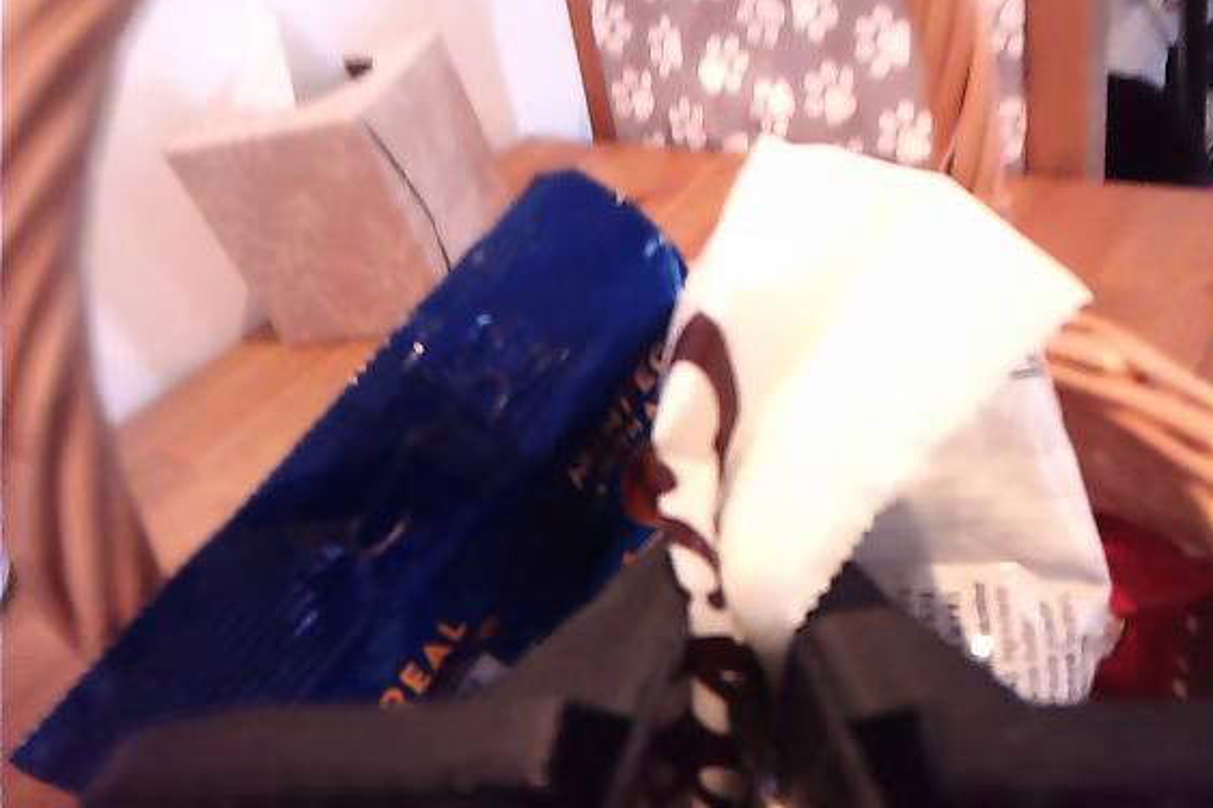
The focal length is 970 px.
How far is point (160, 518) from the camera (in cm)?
43.0
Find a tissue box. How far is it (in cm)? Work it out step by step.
Position in the image: (341, 199)
Edges: (229, 251), (484, 135)
Size in pixels = sqrt((484 - 229)^2 + (251 - 135)^2) = 280 px
Actual size ≈ 13.9 cm
Distance = focal length * actual size / size in pixels = 970 * 13.9 / 280 = 48.2 cm
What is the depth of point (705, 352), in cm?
10.3
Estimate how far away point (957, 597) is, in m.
0.119
